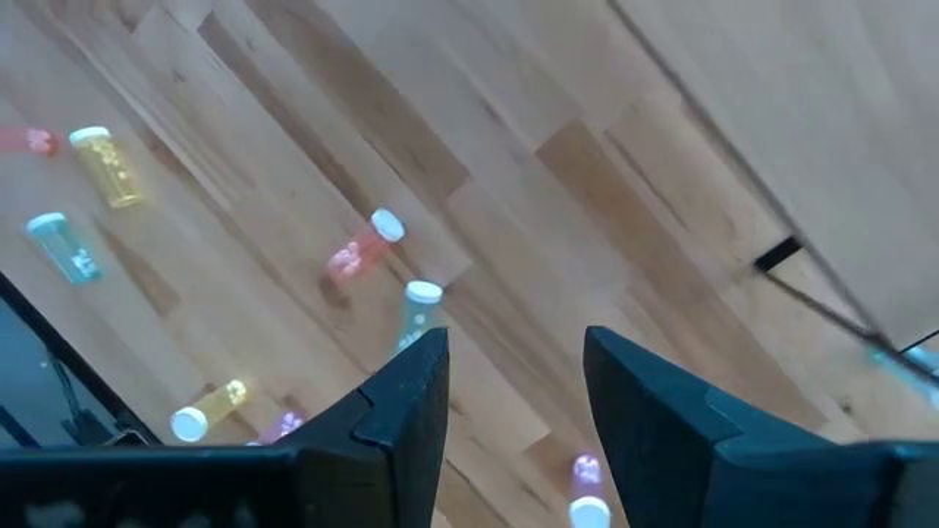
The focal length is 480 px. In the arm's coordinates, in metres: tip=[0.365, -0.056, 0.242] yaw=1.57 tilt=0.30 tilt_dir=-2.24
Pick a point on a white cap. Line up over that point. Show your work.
White cap: at (386, 222)
Spot straight below the gripper: (574, 232)
Gap right in the image ~ -0.139 m
Gap up in the image ~ 0.007 m
Image right, in the arm's axes = (cos(yaw), sin(yaw)) = (cos(1.57), sin(1.57)) = (0.001, 1.000)
Image up, in the arm's axes = (-sin(yaw), cos(yaw)) = (-1.000, 0.001)
Move = gap right * image right + gap up * image up = -0.139 * (0.001, 1.000) + 0.007 * (-1.000, 0.001) = (-0.007, -0.139) m
Target = tip + move = (0.365, -0.056) + (-0.007, -0.139) = (0.358, -0.195) m
Distance to move = sqrt((-0.007)**2 + (-0.139)**2) = 0.139 m
Lined up before the move (within 0.02 m)? 0.139 >= 0.02, so no
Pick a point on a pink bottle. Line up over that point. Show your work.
Pink bottle: at (367, 248)
Spot straight below the gripper: (574, 232)
Gap right in the image ~ -0.161 m
Gap up in the image ~ -0.015 m
Image right, in the arm's axes = (cos(yaw), sin(yaw)) = (cos(1.57), sin(1.57)) = (0.001, 1.000)
Image up, in the arm's axes = (-sin(yaw), cos(yaw)) = (-1.000, 0.001)
Move = gap right * image right + gap up * image up = -0.161 * (0.001, 1.000) + (-0.015) * (-1.000, 0.001) = (0.015, -0.161) m
Target = tip + move = (0.365, -0.056) + (0.015, -0.161) = (0.380, -0.217) m
Distance to move = sqrt(0.015**2 + (-0.161)**2) = 0.162 m
Lined up before the move (within 0.02 m)? 0.162 >= 0.02, so no
